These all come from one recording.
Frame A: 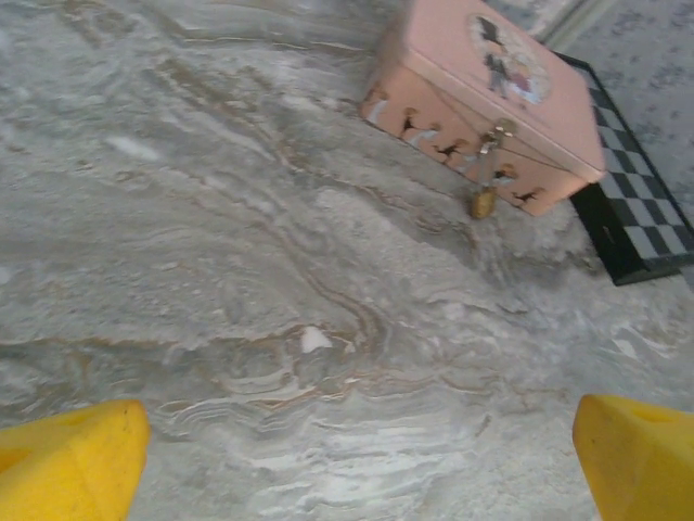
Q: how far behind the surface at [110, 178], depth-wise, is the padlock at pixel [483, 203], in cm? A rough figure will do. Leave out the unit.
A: 15
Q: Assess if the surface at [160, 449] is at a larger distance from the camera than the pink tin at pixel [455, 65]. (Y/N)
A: N.
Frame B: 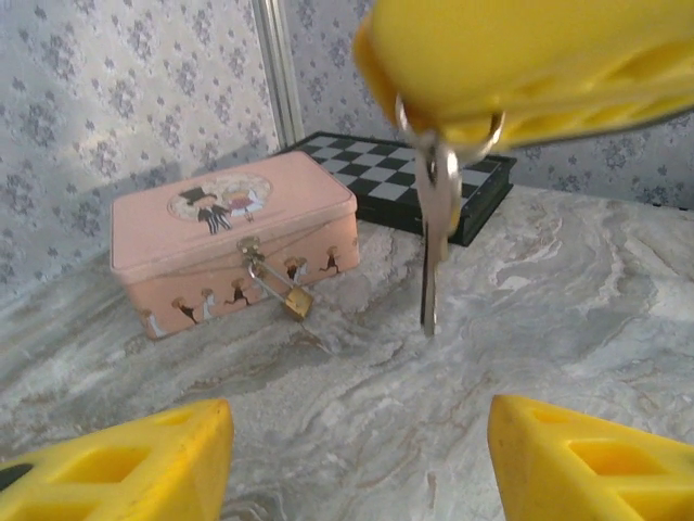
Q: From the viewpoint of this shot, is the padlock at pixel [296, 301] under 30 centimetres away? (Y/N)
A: N.
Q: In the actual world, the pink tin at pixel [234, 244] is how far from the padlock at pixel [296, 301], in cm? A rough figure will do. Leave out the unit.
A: 8
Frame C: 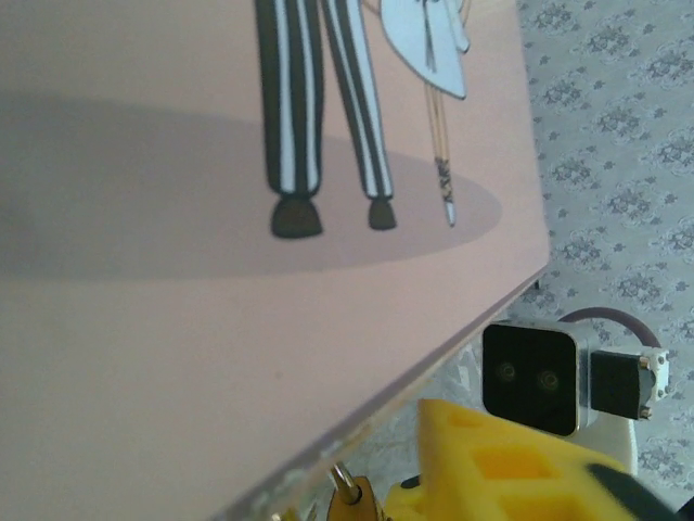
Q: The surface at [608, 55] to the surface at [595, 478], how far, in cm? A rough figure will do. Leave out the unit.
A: 70
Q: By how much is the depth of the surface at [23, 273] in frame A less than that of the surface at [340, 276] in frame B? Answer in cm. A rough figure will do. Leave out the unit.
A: 25
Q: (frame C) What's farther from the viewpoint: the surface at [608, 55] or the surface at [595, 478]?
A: surface at [608, 55]
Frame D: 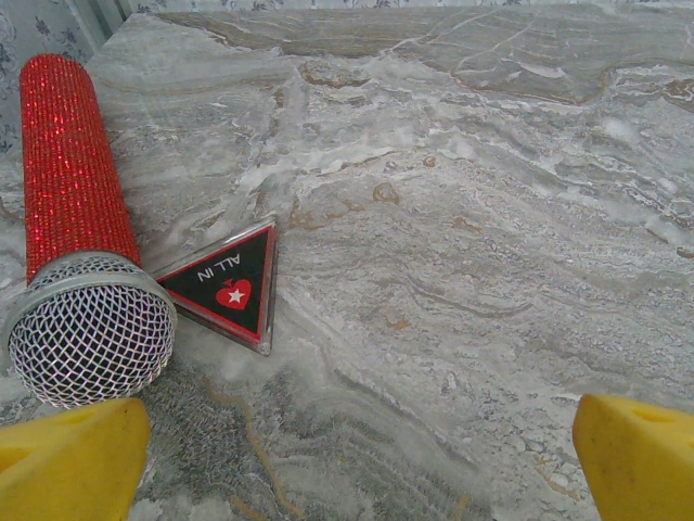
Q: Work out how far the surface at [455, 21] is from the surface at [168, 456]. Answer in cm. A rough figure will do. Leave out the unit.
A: 35
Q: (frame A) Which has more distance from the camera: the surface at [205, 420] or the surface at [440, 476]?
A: surface at [440, 476]
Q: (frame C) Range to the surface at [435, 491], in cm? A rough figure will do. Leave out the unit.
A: 7
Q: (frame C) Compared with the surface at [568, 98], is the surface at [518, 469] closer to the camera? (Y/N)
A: Y.
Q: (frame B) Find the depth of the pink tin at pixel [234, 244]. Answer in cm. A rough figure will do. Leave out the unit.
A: 40
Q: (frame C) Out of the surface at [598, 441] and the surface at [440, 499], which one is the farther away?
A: surface at [598, 441]
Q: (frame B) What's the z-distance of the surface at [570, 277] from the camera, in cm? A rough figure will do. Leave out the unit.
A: 44
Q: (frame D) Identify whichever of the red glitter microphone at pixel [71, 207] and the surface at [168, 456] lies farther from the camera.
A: red glitter microphone at pixel [71, 207]
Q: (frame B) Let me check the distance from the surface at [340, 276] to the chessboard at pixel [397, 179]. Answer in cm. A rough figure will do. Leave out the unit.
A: 17
